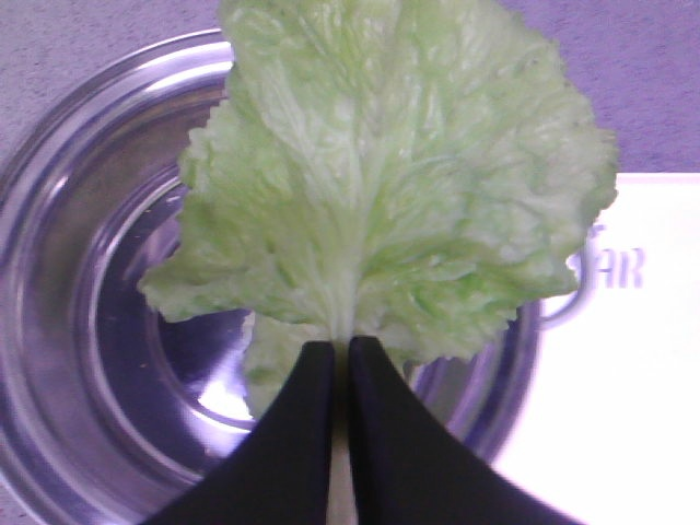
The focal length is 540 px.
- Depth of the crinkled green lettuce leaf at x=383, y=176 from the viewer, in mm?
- Somewhere near 128 millimetres.
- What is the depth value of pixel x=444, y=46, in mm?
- That's 135 millimetres.
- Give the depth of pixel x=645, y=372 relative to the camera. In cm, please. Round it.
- 36 centimetres or so.
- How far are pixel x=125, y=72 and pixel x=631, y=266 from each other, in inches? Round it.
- It comes to 13 inches.
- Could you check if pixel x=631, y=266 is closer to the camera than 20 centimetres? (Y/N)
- N.
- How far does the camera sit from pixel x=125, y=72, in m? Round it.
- Around 0.24 metres.
